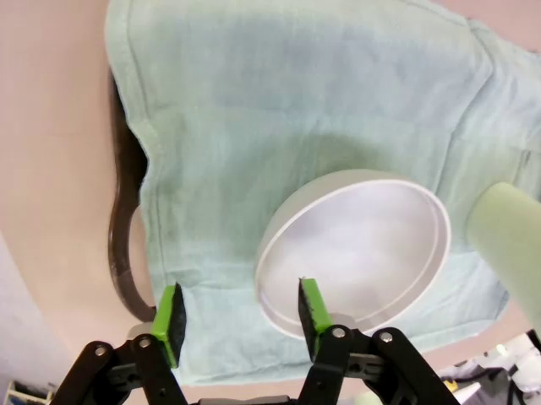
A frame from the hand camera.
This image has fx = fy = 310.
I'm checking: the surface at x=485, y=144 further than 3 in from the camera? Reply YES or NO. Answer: YES
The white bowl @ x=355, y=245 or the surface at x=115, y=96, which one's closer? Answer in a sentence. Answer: Between the white bowl @ x=355, y=245 and the surface at x=115, y=96, the nearer to the camera turns out to be the surface at x=115, y=96.
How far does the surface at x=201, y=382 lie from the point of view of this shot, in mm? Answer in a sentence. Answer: Measured from the camera, the surface at x=201, y=382 is 250 mm away.
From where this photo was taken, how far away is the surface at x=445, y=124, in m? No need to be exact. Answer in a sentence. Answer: From the viewpoint of this photo, the surface at x=445, y=124 is 0.17 m away.
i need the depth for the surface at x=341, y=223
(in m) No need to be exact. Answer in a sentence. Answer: The camera is separated from the surface at x=341, y=223 by 0.19 m.
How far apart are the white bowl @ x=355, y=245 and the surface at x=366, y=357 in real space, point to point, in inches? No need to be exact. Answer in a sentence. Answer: Measured point to point, the white bowl @ x=355, y=245 and the surface at x=366, y=357 are 4 in apart.
